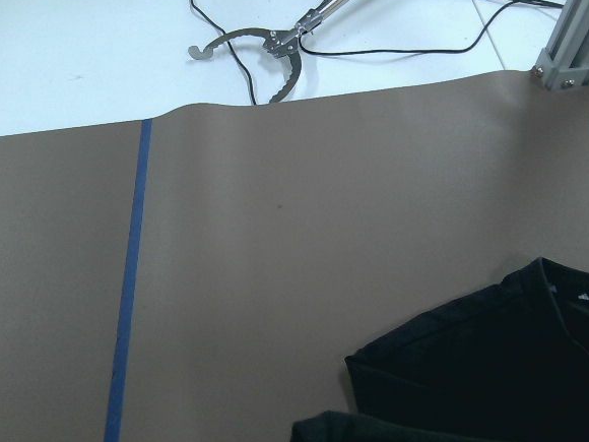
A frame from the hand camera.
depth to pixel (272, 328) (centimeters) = 33.7
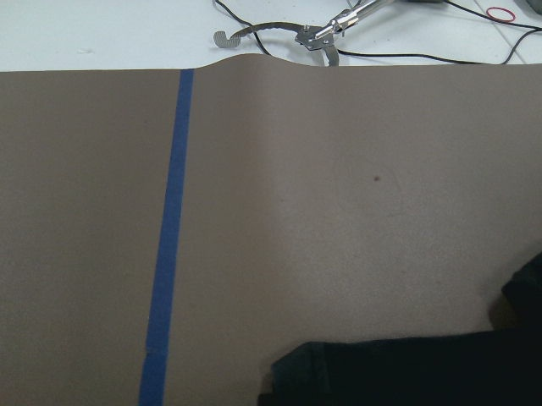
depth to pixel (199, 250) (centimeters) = 20.6
